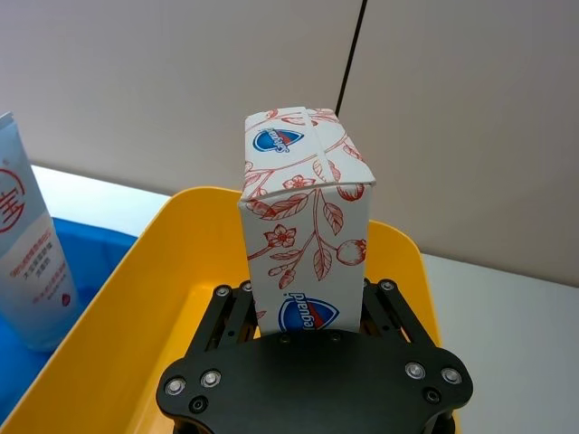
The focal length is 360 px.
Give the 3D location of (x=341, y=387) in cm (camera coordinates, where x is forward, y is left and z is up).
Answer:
(9.9, -1.4, -4.8)

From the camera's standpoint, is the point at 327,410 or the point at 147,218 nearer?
the point at 327,410

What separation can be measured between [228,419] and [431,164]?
0.347 meters

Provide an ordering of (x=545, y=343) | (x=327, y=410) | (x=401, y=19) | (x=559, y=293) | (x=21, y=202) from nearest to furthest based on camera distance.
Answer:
(x=327, y=410), (x=21, y=202), (x=401, y=19), (x=545, y=343), (x=559, y=293)

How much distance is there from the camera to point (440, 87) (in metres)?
0.327

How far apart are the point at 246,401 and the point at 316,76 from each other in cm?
30.7

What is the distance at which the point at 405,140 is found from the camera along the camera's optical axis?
366 mm

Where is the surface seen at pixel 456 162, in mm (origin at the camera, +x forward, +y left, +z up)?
(372, -174, 56)

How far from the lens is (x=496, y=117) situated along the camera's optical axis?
1.104 ft

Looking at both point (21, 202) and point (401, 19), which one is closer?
point (21, 202)

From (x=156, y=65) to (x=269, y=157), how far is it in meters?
0.305

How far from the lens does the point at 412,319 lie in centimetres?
13.5

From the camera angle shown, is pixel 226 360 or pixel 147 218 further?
pixel 147 218

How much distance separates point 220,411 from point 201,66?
0.333 m

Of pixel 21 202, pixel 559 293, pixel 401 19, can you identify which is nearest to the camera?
pixel 21 202

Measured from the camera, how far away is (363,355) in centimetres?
10.8

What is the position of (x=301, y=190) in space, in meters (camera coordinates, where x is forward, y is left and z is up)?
(0.095, -0.003, 0.007)

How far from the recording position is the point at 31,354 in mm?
273

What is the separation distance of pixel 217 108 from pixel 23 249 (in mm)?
226

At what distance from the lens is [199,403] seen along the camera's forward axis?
0.099 metres

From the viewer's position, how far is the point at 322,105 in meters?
0.356

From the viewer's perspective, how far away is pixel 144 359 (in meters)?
0.253

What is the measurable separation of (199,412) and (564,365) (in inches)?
15.55
